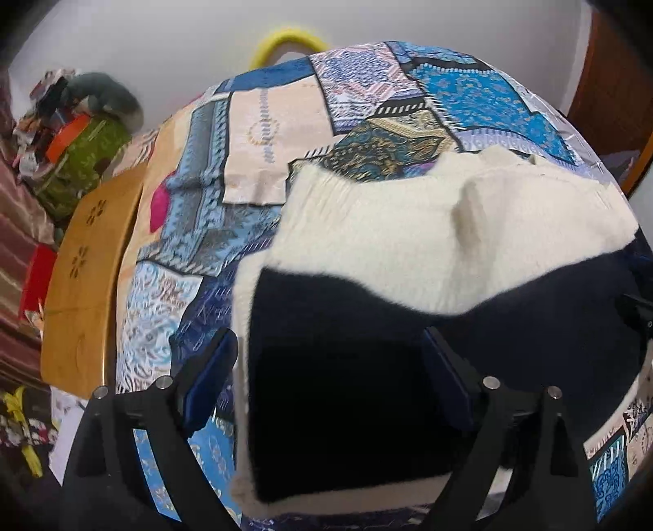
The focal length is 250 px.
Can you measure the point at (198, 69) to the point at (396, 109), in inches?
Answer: 46.0 in
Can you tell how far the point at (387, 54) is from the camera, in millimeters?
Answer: 367 mm
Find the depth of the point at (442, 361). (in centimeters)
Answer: 8.1 cm
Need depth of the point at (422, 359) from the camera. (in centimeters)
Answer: 9.8 cm
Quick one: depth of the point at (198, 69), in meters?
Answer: 0.835 m
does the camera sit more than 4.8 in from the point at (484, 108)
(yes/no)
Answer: Yes
